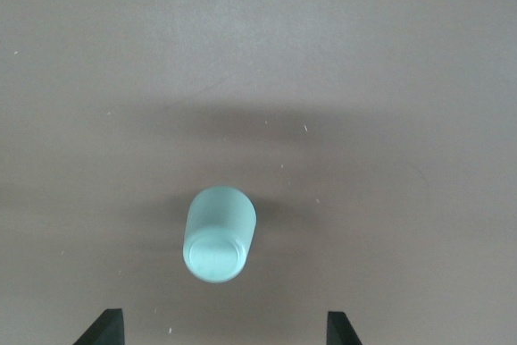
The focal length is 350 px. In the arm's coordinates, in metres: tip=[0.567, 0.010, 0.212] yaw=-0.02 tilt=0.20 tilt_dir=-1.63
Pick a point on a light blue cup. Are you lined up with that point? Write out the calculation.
Light blue cup: at (220, 221)
Spot straight below the gripper: (241, 187)
Offset right in the picture ≈ -0.016 m
Offset up in the picture ≈ -0.009 m
Picture right, in the arm's axes = (cos(yaw), sin(yaw)) = (cos(-0.02), sin(-0.02)) = (1.000, -0.020)
Picture up, in the arm's axes = (-sin(yaw), cos(yaw)) = (0.020, 1.000)
Move = offset right × picture right + offset up × picture up = -0.016 × (1.000, -0.020) + (-0.009) × (0.020, 1.000) = (-0.016, -0.009) m
New position = tip + move = (0.567, 0.010) + (-0.016, -0.009) = (0.551, 0.001) m
Distance to move = √((-0.016)² + (-0.009)²) = 0.018 m
Lined up (within 0.02 m)? 0.018 < 0.02, so yes
